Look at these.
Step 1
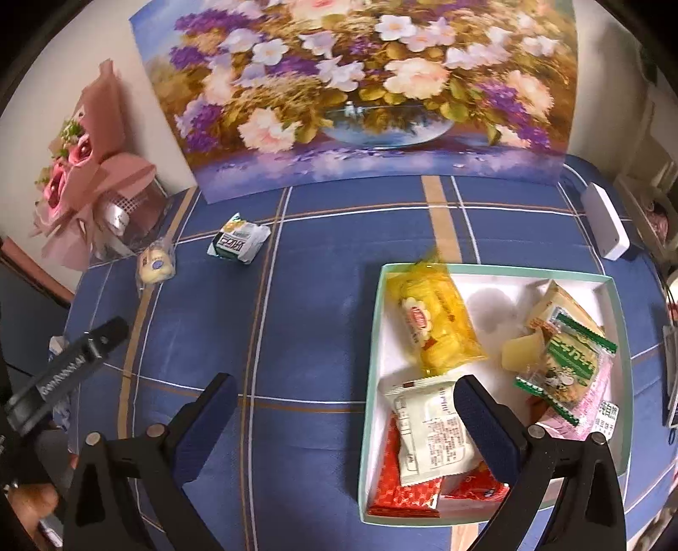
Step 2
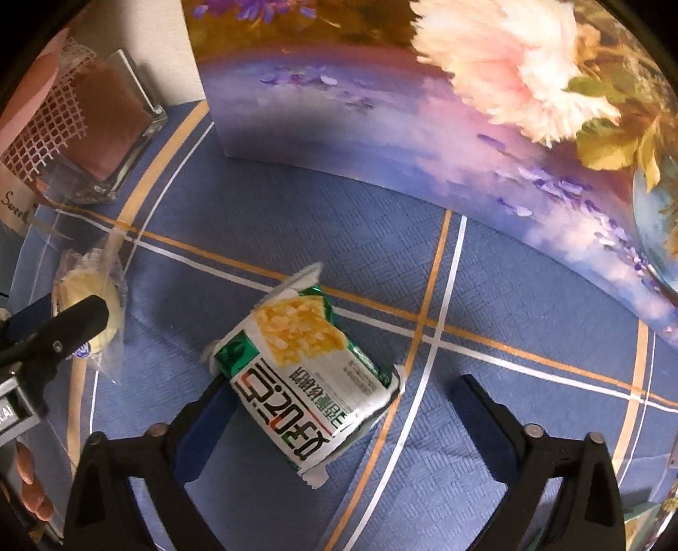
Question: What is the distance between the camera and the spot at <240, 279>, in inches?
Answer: about 5.1 inches

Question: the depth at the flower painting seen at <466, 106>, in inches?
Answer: about 2.9 inches

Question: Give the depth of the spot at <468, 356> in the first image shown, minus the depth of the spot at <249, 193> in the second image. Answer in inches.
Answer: 1.6 inches

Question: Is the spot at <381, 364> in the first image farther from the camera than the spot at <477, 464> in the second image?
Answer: yep

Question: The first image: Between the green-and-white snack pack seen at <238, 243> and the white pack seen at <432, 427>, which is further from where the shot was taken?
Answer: the green-and-white snack pack

